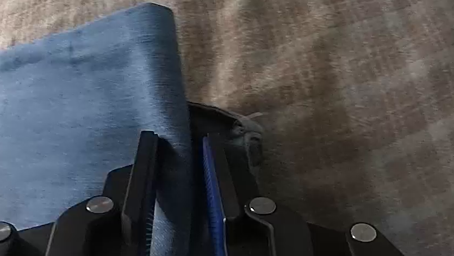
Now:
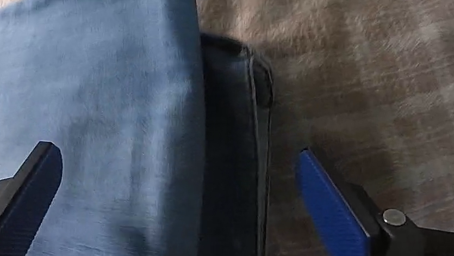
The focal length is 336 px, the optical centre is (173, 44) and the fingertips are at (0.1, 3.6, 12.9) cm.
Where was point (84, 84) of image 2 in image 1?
[66, 162]
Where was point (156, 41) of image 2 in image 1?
[143, 118]
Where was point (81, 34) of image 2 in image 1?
[59, 106]
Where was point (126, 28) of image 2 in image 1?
[110, 103]
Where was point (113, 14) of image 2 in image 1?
[92, 85]
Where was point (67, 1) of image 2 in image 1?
[39, 65]
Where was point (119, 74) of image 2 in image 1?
[104, 154]
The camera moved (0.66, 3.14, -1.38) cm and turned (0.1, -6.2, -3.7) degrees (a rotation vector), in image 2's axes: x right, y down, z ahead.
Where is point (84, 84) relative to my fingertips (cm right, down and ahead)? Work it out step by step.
Same point in image 1: (66, 162)
Lens distortion: too large to triangulate
Estimated depth ≈ 15.7 cm
Right of the camera = (x − centre x) × depth / focal length = (84 − 173) × 15.7 / 336 = -4.2 cm
Down from the camera = (y − centre y) × depth / focal length = (84 − 44) × 15.7 / 336 = 1.9 cm
From the fingertips = (right, down, depth) − fingertips = (-4.2, 1.9, 15.7) − (0.1, 3.6, 12.9) = (-4.3, -1.7, 2.8) cm
Between the fingers? no
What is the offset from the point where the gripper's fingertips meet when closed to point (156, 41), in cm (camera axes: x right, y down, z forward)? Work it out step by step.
Same point in image 1: (143, 118)
Lens distortion: small
With the camera's turn undone = (143, 118) rotated by (-0.1, 6.2, 3.7) degrees = (175, 117)
Parallax in y = 117 − 41 = 76 px
Pixels from centre = 117 − 44 = 73 px
Depth = (focal length × move down − pixels from centre × move ahead) / parallax = (336 × 3.14 − 73 × (-1.38)) / 76 = (1055.04 − (-100.74)) / 76 = 1155.78 / 76 = 15.2 cm
Right of the camera = (x − centre x) × depth / focal length = (156 − 173) × 15.2 / 336 = -0.8 cm
Down from the camera = (y − centre y) × depth / focal length = (41 − 44) × 15.2 / 336 = -0.1 cm
From the fingertips = (right, down, depth) − fingertips = (-0.8, -0.1, 15.2) − (0.1, 3.6, 12.9) = (-0.9, -3.7, 2.3) cm
Between the fingers? no
